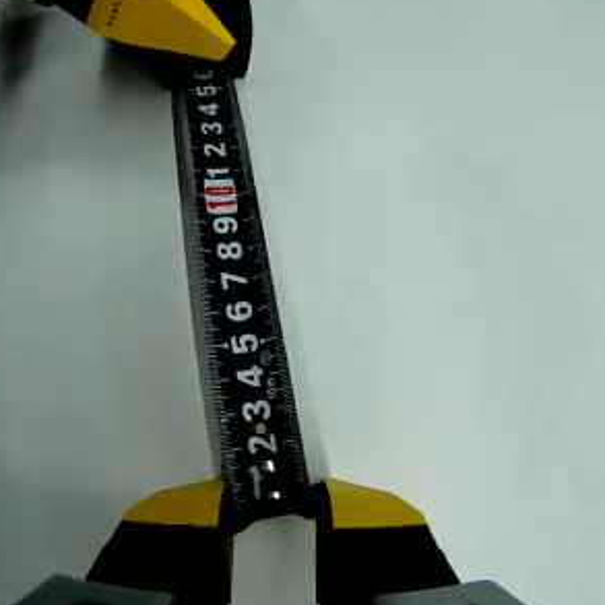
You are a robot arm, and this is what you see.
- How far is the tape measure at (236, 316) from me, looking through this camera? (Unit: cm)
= 12.1
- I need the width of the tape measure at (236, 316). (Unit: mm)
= 24
